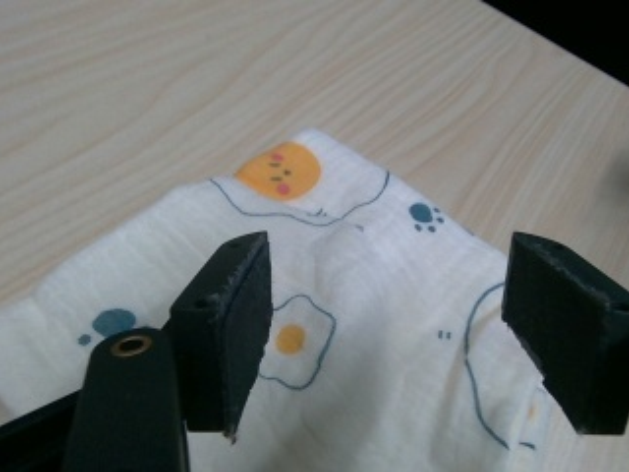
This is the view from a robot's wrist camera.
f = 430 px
Can you tell me whether the point at (280, 181) or the cloth near (348, 284) is closer to the camera?

the cloth near (348, 284)

need distance the cloth near (348, 284) to the point at (457, 65)
Use centimetres.

19.6 cm

Is the point at (457, 65) or the point at (266, 158) the nearer one?

the point at (266, 158)

please estimate depth for the point at (400, 325)
Use centimetres.

14.1 cm

Range to the point at (134, 364), in centimetres?

6.3 cm

the depth at the point at (348, 290), in centimetres?

13.6 cm

What distance separates the point at (238, 248) from the point at (280, 181), in centimetres?

8.4 cm

what's the real distance the point at (134, 364) to the point at (266, 158)
Use centimetres.

12.6 cm

